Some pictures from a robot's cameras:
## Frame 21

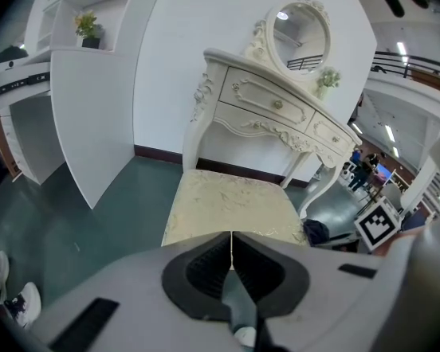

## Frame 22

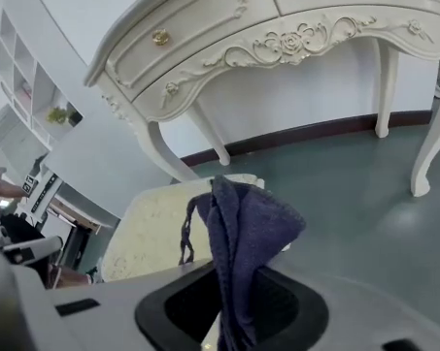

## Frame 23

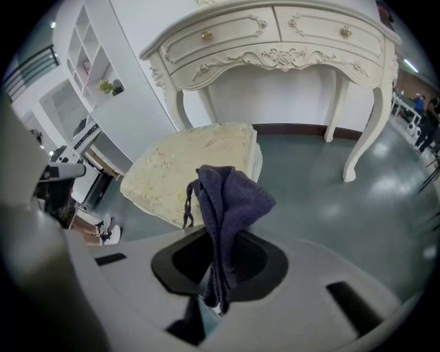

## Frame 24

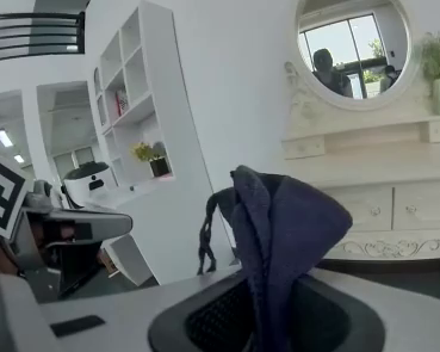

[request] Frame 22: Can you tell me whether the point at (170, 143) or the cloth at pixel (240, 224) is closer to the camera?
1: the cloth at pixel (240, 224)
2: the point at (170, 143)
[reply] 1
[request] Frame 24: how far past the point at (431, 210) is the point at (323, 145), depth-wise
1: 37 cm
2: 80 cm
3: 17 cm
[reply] 1
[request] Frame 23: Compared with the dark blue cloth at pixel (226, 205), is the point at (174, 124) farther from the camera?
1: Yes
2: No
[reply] 1
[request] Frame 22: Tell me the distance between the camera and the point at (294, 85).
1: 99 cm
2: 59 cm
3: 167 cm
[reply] 2
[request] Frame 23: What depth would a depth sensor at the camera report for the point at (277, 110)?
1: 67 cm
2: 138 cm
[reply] 1
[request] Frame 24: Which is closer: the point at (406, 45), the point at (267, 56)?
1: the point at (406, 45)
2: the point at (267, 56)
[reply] 1
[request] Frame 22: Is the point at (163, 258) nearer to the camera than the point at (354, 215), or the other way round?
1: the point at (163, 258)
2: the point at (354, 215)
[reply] 1
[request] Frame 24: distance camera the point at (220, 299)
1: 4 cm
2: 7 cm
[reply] 2
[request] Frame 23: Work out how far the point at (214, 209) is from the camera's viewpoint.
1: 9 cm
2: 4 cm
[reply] 1
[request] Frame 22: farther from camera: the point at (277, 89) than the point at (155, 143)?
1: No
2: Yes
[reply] 2
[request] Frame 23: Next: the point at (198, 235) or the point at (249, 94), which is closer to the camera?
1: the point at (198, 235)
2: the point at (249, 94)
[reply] 1
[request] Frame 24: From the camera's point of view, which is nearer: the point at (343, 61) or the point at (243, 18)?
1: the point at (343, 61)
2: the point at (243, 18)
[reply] 1
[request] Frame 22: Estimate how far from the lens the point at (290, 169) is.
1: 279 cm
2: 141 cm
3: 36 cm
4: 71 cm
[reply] 4
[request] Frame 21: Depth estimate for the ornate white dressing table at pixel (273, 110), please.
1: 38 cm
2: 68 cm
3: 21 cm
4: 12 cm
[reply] 1
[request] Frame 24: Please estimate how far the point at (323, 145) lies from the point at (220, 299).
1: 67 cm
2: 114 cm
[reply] 1
